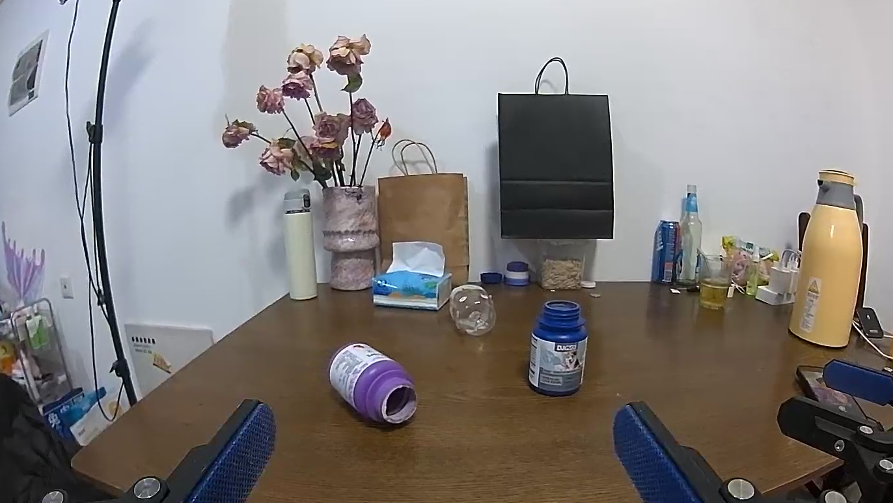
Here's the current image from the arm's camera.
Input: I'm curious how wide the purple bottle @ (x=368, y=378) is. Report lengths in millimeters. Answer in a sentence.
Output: Measured across, the purple bottle @ (x=368, y=378) comes to 60 millimeters.
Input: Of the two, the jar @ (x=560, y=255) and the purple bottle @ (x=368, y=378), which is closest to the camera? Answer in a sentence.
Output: In this photo, of the jar @ (x=560, y=255) and the purple bottle @ (x=368, y=378), the one closer to the camera is the purple bottle.
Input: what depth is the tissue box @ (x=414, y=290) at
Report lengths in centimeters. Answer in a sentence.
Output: Looking through the camera, the tissue box @ (x=414, y=290) is about 73.8 centimeters away.
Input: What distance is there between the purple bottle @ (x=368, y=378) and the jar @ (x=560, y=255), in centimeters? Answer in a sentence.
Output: Going straight from the purple bottle @ (x=368, y=378) to the jar @ (x=560, y=255) covers 64.2 centimeters.
